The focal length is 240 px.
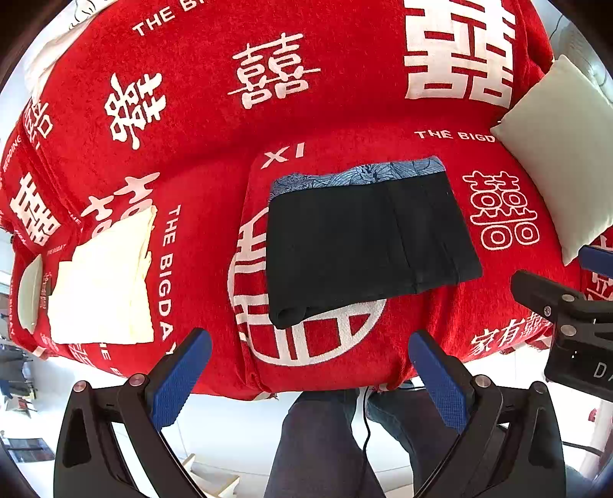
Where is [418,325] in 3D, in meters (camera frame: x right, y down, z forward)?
(0.162, 0.094, 0.311)

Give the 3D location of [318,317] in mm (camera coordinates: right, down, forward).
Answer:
(16, 83, 340)

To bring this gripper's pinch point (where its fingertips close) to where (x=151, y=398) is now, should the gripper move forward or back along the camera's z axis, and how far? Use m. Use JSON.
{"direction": "back", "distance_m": 0.071}

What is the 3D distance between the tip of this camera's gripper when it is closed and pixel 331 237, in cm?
18.5

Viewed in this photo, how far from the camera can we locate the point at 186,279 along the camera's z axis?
0.409 m

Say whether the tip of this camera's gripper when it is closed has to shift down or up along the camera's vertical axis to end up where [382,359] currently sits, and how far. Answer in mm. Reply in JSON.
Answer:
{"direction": "down", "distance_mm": 114}

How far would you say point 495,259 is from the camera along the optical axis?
307mm

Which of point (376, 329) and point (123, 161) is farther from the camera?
point (123, 161)

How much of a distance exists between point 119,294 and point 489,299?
2.440 feet

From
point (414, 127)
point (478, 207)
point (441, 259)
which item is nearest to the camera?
point (441, 259)

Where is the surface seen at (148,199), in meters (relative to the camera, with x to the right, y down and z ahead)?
(-0.433, -0.167, 0.522)

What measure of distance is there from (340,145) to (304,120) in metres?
0.098

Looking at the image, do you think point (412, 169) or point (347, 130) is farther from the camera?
point (347, 130)

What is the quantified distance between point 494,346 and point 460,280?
0.674 feet

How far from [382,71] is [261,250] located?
430mm

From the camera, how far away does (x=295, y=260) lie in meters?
0.299

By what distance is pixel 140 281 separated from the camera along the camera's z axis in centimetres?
41.6

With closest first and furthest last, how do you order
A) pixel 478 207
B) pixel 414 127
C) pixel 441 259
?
pixel 441 259 < pixel 478 207 < pixel 414 127

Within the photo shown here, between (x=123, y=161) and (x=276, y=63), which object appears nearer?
(x=276, y=63)

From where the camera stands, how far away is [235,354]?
0.367 m

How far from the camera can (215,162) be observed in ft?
1.678

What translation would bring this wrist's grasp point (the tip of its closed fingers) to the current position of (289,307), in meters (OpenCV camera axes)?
(-0.023, 0.021, 0.155)

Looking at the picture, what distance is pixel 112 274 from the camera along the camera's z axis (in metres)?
0.441

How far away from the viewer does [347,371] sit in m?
0.335

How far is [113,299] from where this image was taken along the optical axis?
0.416 m

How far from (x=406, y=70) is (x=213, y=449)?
146.9 centimetres

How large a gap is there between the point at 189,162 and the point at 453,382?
63.2 centimetres
